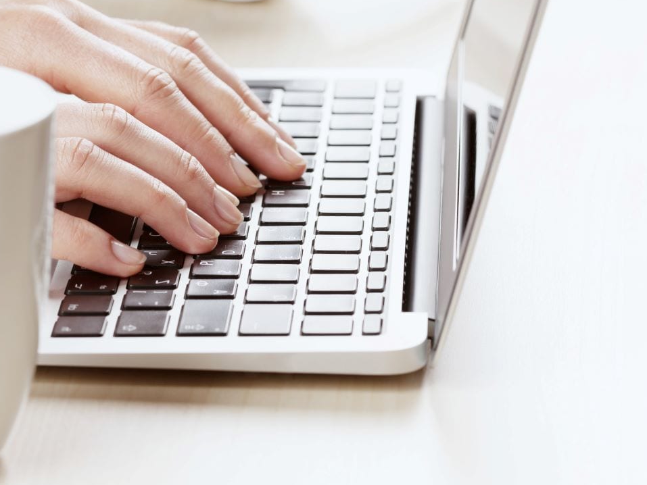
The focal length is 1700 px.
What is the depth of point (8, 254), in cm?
48.7
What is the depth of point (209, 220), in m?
0.62
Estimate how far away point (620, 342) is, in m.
0.60
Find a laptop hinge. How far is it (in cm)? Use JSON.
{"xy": [423, 214], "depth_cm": 65.2}
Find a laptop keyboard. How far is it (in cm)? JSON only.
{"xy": [277, 238], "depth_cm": 62.3}
